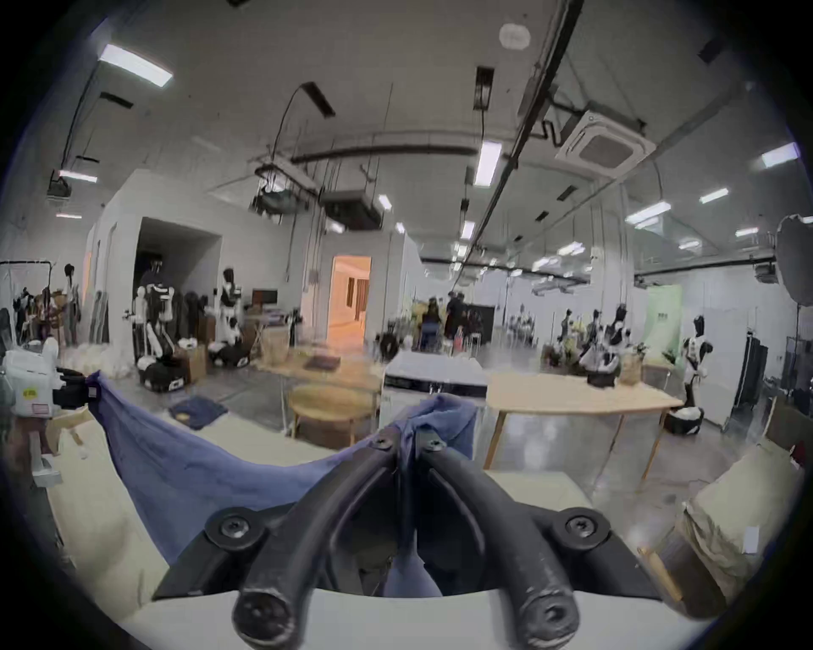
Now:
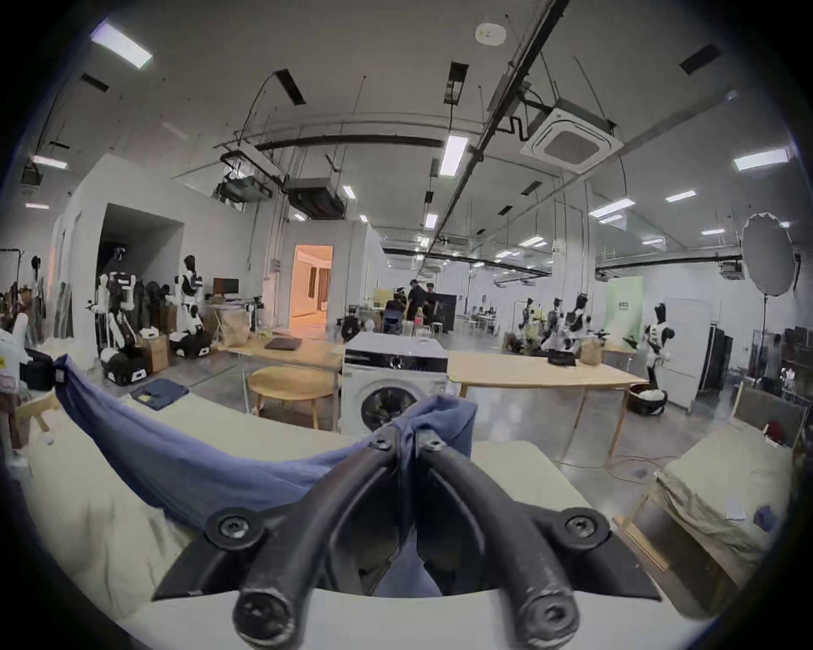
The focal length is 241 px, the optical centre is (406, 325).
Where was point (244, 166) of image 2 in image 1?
[279, 179]
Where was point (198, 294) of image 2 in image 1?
[237, 306]
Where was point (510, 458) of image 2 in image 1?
[542, 490]
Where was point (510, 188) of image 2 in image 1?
[546, 193]
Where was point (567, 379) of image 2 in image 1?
[605, 404]
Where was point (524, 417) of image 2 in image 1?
[559, 436]
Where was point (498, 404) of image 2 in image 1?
[532, 422]
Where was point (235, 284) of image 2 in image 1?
[273, 294]
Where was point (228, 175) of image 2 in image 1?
[263, 188]
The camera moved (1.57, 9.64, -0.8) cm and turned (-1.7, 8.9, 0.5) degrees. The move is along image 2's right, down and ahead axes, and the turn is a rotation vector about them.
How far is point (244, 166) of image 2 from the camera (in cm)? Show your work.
Same point in image 1: (279, 179)
Lens distortion: too large to triangulate
Estimated depth ≈ 380.7 cm
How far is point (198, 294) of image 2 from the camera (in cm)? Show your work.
Same point in image 1: (237, 306)
Lens distortion: too large to triangulate
Estimated depth ≈ 284.1 cm
